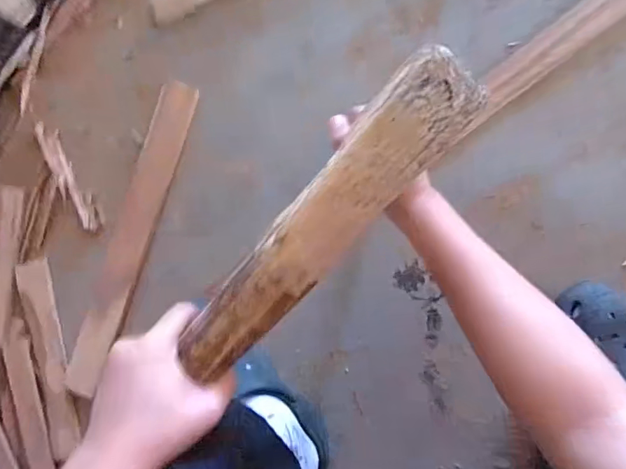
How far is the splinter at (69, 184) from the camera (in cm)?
61.2
